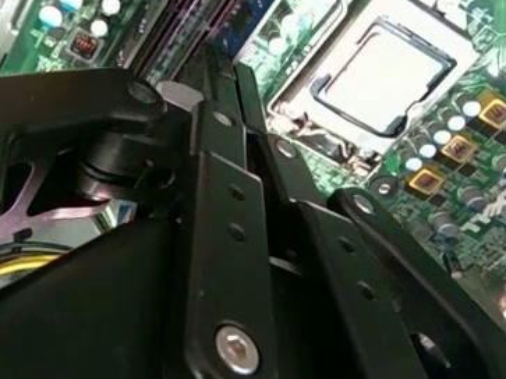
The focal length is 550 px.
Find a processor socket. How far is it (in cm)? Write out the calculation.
Location: (388, 59)
Opposite edges: (301, 139), (432, 8)
Size in pixels = sqrt((432 - 301)^2 + (139 - 8)^2) = 185 px
Physical size ≈ 6.5 cm
Depth = focal length * physical size / size in pixels = 550 * 6.5 / 185 = 19.3 cm
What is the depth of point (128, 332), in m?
0.069
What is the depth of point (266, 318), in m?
0.071
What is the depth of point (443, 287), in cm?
10.5
